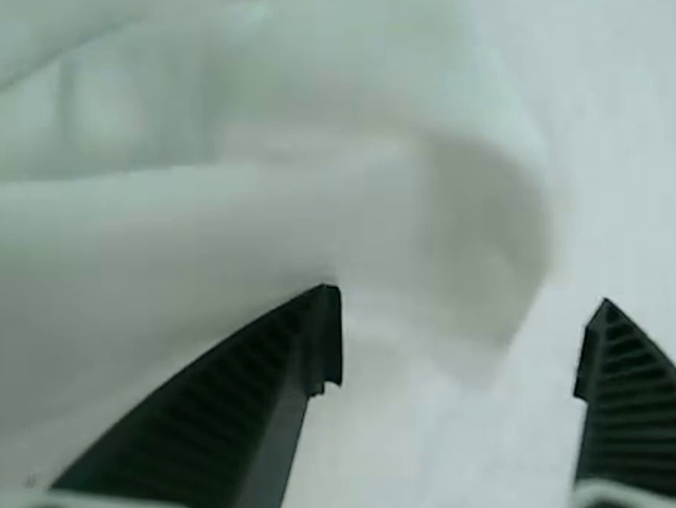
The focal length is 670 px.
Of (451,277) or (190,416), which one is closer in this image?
(190,416)

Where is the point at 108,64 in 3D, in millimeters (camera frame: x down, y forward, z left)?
(-36, 129, 44)

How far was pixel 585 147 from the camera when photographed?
12.9 centimetres

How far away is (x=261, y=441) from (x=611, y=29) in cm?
9.6

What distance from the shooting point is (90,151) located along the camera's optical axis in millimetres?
132

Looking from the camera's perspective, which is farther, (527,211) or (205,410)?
(527,211)

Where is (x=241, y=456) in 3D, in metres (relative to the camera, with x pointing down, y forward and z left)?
(0.027, 0.092, 0.013)

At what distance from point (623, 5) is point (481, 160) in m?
0.039

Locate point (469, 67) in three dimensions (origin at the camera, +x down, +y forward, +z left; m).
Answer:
(-0.036, 0.126, -0.025)

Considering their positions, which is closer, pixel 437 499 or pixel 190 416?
pixel 190 416

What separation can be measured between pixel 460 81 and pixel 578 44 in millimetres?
23

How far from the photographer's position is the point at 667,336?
0.451ft

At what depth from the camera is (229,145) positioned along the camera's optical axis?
0.131 metres

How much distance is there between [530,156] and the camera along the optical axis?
13.0 centimetres

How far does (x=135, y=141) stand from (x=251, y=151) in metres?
0.022

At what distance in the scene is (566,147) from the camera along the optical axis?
0.129m

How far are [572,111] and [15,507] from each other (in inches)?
4.32

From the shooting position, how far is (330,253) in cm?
13.5

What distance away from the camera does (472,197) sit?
13.2 cm

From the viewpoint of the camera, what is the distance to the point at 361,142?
5.07 inches

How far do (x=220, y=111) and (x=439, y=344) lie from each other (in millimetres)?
65
